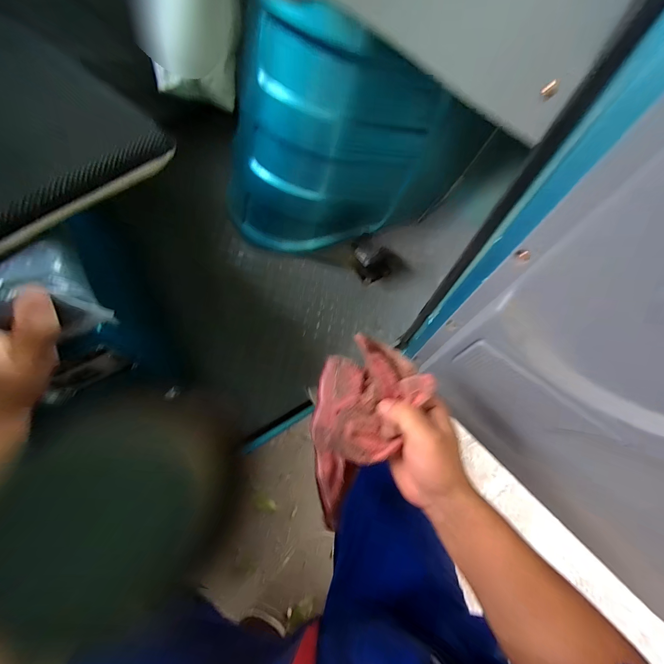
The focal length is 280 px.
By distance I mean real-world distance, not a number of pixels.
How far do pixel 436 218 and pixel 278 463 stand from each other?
793 mm

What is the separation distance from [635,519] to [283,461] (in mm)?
698

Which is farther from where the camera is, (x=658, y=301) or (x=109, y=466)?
(x=109, y=466)

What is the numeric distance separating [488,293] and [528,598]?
286mm

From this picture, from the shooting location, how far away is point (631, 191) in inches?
7.29

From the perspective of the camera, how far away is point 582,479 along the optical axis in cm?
36.1

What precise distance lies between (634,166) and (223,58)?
24.43 inches

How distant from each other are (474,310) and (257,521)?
2.482 feet

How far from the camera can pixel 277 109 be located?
19.57 inches

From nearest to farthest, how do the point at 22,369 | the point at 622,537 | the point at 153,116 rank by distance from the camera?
1. the point at 22,369
2. the point at 622,537
3. the point at 153,116

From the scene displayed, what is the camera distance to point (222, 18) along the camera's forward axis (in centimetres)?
45.9

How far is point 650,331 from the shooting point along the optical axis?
216mm

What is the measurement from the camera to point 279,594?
675mm

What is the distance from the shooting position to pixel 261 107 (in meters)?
0.506

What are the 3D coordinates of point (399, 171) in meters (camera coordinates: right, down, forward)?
(0.154, -0.364, 0.635)

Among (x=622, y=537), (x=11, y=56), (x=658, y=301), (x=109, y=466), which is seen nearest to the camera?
(x=658, y=301)

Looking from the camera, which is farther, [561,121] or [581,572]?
[581,572]

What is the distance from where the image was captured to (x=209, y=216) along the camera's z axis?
70.7 cm

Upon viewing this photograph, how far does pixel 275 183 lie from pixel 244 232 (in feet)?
0.515

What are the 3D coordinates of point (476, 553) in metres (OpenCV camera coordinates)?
(0.135, 0.206, 0.260)

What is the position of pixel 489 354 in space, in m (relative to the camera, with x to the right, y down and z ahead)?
(0.193, 0.028, 0.345)

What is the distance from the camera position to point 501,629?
25.3 centimetres

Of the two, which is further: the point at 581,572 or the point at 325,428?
the point at 581,572
